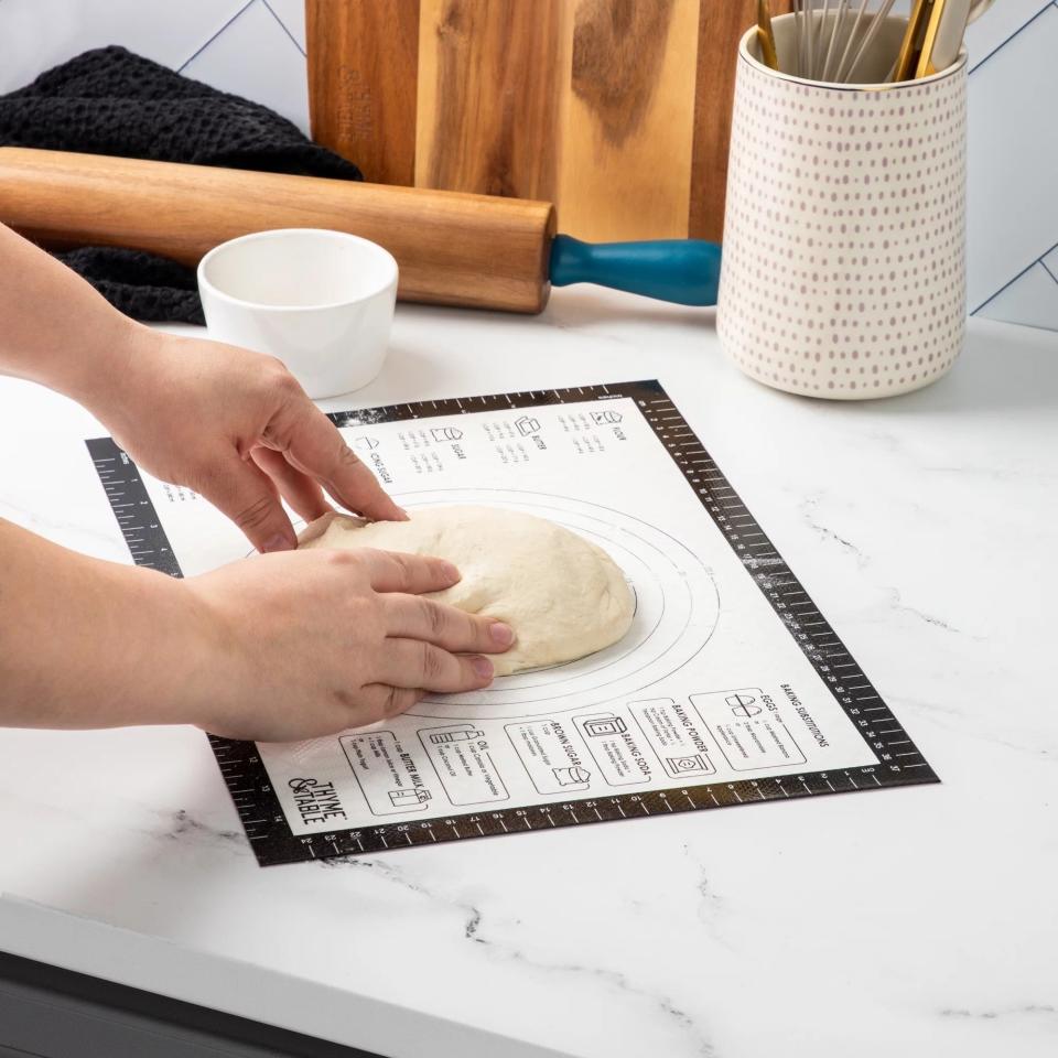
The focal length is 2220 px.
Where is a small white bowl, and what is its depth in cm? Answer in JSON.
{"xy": [304, 303], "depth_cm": 124.0}
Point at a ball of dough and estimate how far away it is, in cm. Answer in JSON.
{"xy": [508, 575], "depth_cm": 100.5}
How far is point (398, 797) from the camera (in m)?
0.92
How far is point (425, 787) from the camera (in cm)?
92.0
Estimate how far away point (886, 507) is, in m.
1.10
